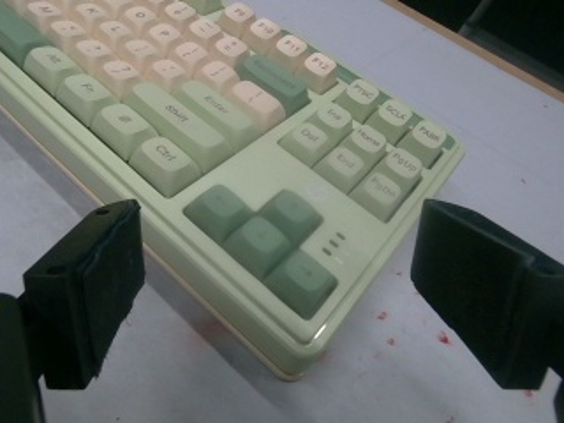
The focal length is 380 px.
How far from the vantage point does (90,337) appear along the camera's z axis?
0.219 ft

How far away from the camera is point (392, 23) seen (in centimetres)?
37.4

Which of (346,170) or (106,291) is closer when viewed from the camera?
(106,291)

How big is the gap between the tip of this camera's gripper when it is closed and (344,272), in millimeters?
37

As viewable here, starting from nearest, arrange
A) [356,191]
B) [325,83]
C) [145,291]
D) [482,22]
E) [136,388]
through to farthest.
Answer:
[136,388], [145,291], [356,191], [325,83], [482,22]

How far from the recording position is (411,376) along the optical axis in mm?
148

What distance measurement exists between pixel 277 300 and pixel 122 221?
0.194ft

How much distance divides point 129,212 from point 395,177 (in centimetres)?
11.7

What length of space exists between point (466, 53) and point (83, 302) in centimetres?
41.2

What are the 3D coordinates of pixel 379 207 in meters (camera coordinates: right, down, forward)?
(0.039, -0.002, 0.157)

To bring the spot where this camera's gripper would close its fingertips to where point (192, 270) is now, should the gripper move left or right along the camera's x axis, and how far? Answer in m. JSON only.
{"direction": "left", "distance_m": 0.029}

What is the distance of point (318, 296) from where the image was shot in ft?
0.410

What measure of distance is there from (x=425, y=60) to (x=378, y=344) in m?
0.276

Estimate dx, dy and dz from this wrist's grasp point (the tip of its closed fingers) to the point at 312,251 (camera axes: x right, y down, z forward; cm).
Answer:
(1.2, 0.6, 2.7)

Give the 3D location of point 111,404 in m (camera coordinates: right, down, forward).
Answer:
(-0.051, 0.058, 0.109)

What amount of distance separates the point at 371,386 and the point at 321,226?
0.060 metres

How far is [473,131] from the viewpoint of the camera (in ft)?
0.939

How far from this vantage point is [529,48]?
139.6 cm

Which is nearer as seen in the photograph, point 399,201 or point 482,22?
point 399,201

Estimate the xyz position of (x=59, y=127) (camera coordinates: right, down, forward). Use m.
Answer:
(-0.088, -0.033, 0.143)

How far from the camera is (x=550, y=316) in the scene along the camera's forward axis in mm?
75

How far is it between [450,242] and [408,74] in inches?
10.15

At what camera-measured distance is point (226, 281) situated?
125 mm

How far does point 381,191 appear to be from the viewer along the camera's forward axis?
16.0cm

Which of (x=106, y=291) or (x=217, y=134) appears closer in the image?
(x=106, y=291)

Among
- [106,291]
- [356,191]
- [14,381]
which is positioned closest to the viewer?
[14,381]

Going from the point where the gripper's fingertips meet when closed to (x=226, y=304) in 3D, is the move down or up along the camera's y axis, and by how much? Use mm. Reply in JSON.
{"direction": "down", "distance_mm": 22}
